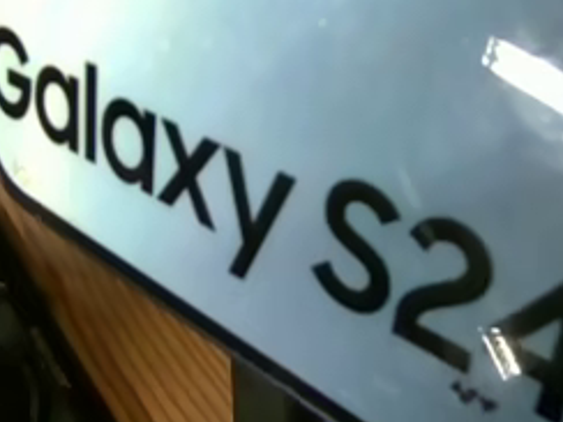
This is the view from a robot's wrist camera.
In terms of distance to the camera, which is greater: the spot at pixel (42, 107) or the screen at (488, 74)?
The spot at pixel (42, 107)

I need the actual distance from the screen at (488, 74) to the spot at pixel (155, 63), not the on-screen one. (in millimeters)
28 mm

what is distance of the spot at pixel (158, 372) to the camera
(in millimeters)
389 mm

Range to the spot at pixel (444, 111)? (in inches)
1.7 in

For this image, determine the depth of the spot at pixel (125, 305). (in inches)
16.2 in

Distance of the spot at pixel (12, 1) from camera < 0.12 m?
Yes

